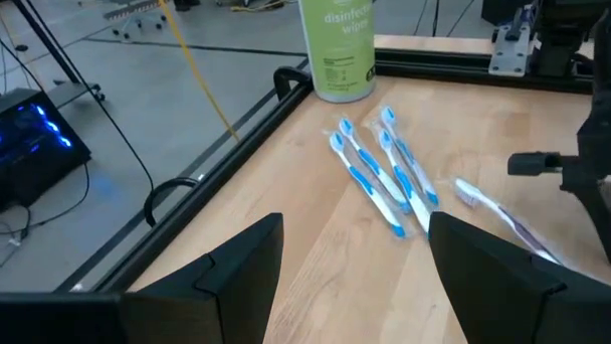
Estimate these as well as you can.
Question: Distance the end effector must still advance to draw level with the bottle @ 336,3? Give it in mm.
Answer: 381

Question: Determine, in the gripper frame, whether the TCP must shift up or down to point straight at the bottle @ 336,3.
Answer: up

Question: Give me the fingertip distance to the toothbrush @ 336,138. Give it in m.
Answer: 0.346

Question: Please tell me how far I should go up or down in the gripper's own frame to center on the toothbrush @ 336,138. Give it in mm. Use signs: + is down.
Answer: 63

